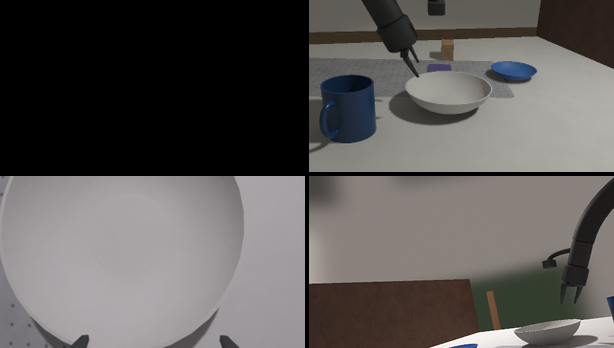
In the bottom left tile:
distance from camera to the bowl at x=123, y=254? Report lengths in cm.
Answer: 21.2cm.
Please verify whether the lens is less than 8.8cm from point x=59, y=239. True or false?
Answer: False.
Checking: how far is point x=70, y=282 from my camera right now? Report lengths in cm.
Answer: 20.5cm.
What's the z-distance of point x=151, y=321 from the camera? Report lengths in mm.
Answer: 185mm.
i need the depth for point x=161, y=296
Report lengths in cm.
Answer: 19.8cm.
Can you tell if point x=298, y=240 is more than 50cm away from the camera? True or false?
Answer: False.
